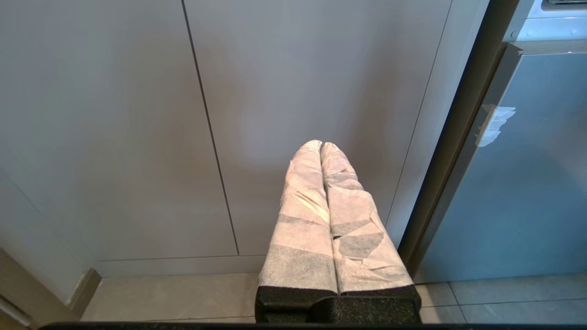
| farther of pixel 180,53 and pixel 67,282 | pixel 67,282 |
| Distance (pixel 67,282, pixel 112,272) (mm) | 129 |
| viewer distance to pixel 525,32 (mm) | 541 |
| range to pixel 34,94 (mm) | 564 |
